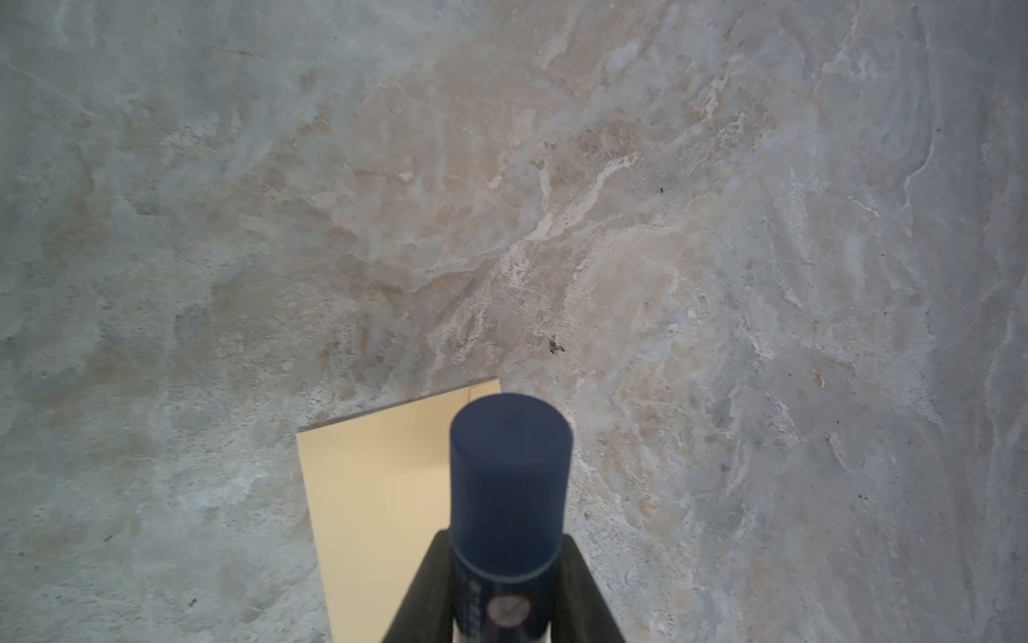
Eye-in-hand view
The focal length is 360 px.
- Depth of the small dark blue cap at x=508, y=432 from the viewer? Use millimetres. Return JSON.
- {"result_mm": 72}
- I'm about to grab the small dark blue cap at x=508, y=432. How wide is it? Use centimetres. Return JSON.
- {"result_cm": 2.3}
